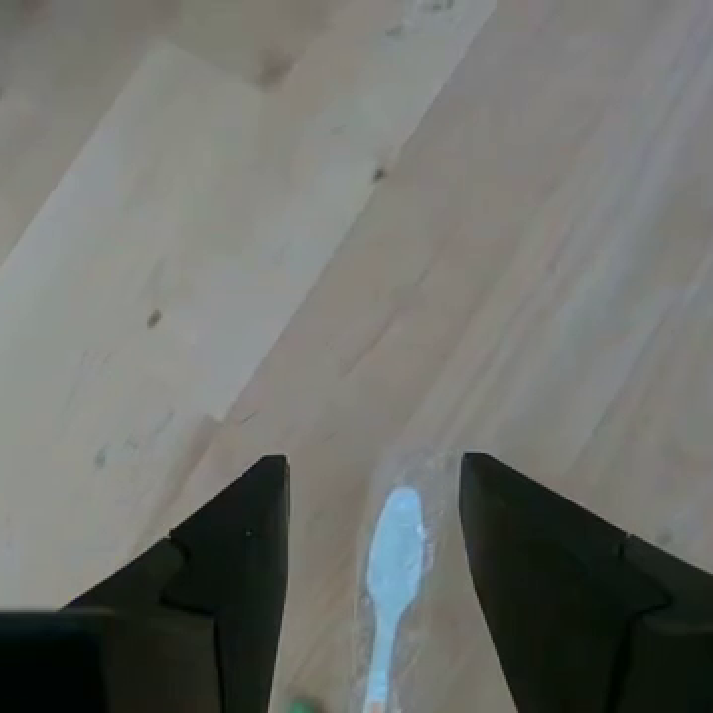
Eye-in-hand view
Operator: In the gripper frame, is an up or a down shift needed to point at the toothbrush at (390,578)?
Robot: down
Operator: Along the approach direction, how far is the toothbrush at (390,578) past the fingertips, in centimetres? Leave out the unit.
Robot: 5.7
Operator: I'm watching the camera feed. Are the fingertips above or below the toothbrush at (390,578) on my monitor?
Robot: above
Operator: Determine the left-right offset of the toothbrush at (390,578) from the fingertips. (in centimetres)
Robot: 1.3 to the right
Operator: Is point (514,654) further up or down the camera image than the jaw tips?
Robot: down
